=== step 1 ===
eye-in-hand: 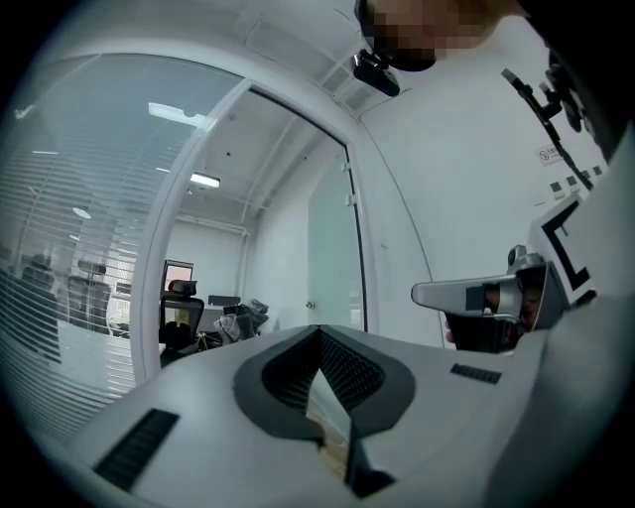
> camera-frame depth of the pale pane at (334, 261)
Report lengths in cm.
120 cm
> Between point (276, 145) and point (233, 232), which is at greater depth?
point (233, 232)
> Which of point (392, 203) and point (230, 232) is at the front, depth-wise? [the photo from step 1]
point (392, 203)
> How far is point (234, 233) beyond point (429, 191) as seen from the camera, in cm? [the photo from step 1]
316 cm
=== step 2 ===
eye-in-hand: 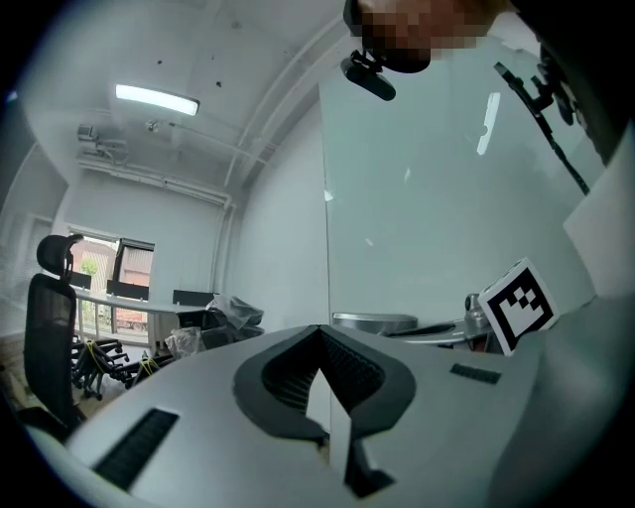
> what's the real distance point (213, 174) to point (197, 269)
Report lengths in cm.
199 cm
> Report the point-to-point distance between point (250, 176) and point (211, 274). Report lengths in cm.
224 cm
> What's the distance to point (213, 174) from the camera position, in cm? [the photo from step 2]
257 cm
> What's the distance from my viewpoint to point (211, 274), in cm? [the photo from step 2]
250 cm
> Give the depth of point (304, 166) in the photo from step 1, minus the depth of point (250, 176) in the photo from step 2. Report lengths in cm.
-45 cm
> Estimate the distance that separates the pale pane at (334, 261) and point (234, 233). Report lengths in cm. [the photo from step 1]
385 cm
